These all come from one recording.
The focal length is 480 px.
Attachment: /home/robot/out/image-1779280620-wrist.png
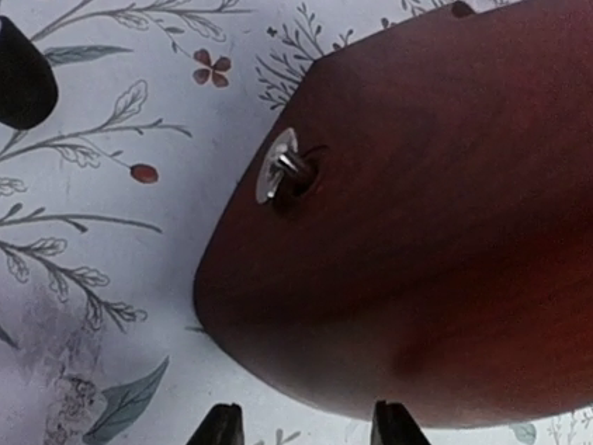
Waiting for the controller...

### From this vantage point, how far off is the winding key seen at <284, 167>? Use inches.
4.4 inches

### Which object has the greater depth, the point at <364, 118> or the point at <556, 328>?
the point at <364, 118>

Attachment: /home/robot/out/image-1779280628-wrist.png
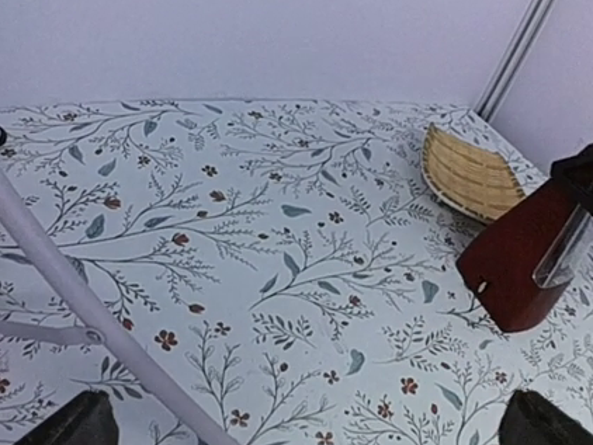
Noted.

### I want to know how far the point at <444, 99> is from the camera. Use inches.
33.4 inches

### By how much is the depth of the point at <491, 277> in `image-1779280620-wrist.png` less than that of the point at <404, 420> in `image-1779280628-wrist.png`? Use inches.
11.2 inches

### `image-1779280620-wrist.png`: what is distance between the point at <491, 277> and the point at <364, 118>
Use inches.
2.2 inches

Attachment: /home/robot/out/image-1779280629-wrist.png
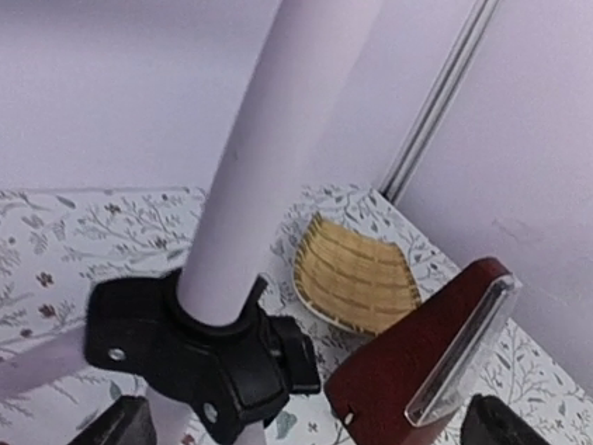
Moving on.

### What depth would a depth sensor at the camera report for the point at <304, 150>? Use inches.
3.9 inches

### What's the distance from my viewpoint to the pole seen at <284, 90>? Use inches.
3.6 inches

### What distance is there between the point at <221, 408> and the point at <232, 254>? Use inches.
1.7 inches

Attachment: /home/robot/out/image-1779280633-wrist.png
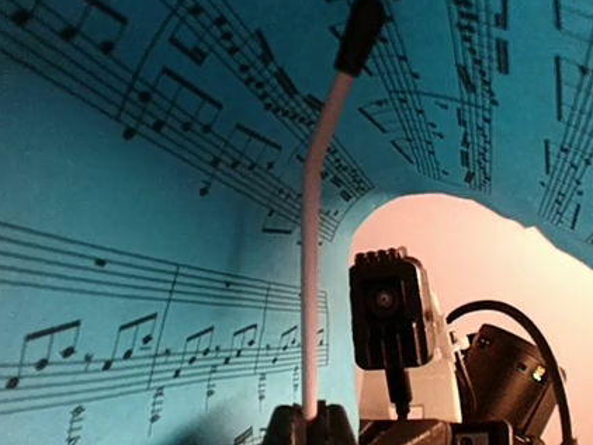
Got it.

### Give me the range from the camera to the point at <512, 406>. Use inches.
9.5 inches

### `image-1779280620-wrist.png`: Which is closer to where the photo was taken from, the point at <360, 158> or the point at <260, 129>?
the point at <360, 158>

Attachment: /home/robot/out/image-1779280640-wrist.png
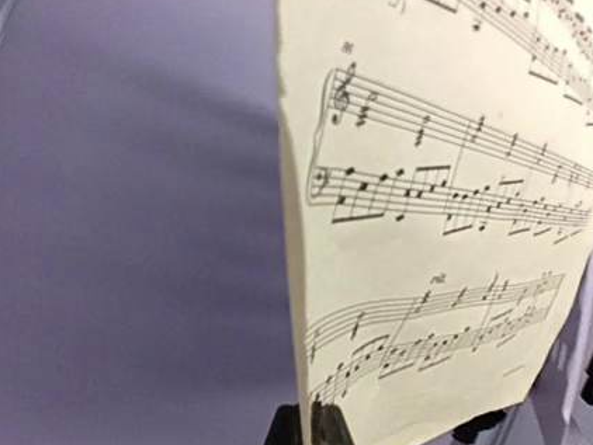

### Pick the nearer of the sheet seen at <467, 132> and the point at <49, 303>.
the sheet seen at <467, 132>

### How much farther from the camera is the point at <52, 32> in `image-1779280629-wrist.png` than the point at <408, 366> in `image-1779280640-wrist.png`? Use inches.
10.7 inches

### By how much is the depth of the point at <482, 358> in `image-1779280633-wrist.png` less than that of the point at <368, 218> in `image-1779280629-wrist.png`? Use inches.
20.5 inches

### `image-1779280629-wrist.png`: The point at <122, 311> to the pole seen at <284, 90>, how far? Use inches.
2.9 inches

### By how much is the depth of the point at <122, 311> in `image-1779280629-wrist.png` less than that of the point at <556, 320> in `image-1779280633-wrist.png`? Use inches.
18.2 inches

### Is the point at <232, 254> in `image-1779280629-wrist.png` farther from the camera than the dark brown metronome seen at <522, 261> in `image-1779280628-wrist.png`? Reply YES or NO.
NO

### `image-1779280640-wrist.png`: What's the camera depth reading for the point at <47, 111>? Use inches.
22.2 inches

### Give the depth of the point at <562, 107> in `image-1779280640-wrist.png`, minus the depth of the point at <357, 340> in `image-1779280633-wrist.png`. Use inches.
-3.0 inches

